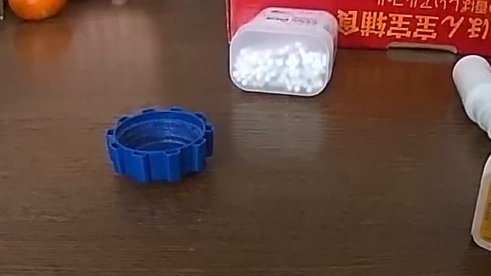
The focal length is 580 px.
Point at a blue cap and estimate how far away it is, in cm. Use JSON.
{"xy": [165, 149], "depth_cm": 29.5}
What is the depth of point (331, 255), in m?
0.237
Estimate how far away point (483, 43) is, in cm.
46.5
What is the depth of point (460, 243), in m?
0.245
